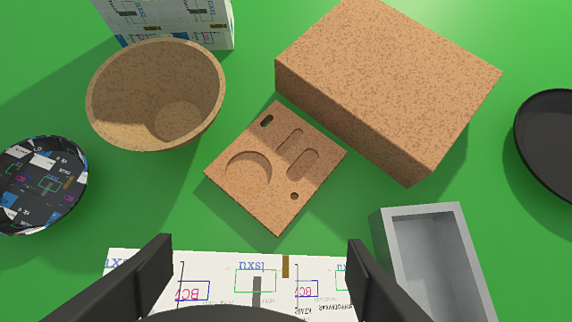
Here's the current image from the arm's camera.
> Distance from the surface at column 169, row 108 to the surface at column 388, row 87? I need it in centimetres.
22
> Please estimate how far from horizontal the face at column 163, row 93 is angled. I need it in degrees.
57
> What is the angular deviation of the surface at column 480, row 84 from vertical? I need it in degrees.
90
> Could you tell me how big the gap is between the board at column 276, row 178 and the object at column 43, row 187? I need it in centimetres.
10
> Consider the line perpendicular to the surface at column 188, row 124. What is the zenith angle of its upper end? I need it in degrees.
0
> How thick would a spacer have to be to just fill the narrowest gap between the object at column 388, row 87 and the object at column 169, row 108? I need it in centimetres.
5
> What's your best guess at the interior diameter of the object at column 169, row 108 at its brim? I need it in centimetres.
11
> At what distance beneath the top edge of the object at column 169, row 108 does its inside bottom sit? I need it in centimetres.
5
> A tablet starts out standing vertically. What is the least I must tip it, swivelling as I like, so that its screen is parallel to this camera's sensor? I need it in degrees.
68
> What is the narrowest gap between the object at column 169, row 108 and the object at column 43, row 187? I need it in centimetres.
4
